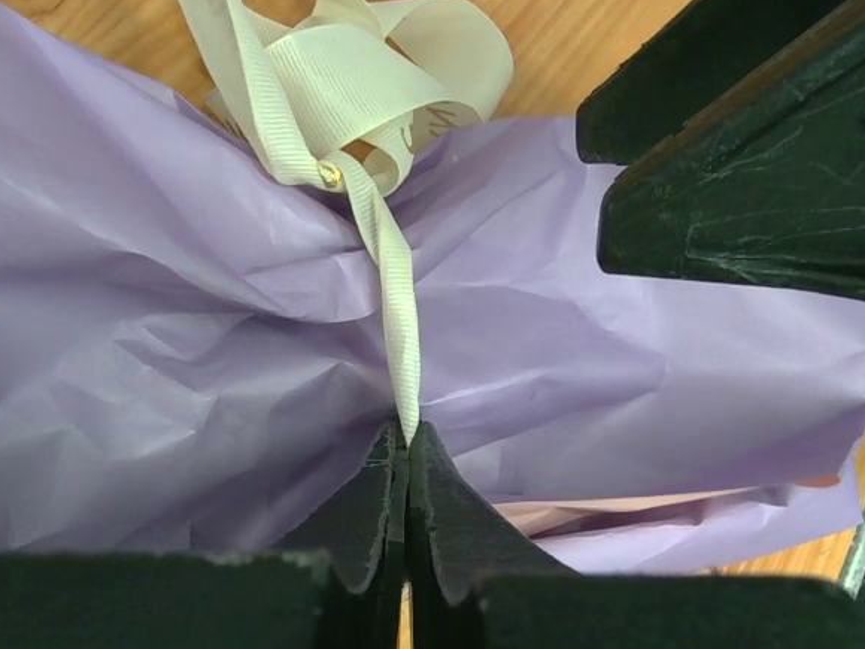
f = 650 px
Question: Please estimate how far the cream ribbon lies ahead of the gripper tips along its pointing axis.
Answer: Roughly 49mm.

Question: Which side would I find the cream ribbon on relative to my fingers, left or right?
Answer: Left.

